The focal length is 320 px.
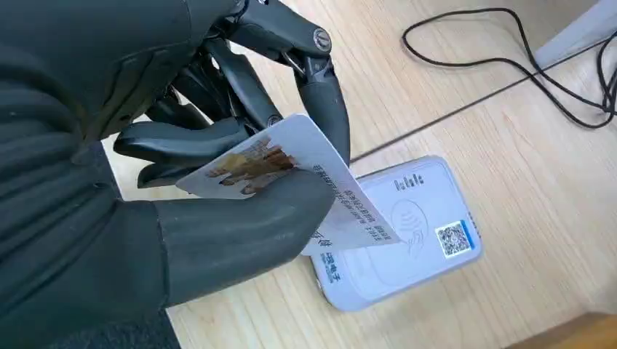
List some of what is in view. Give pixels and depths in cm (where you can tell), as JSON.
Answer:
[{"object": "card", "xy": [306, 150]}, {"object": "reader", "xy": [408, 240], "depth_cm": 23.7}]

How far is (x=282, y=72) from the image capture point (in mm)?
287

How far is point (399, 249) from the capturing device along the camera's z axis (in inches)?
9.20

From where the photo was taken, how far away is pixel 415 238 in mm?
238
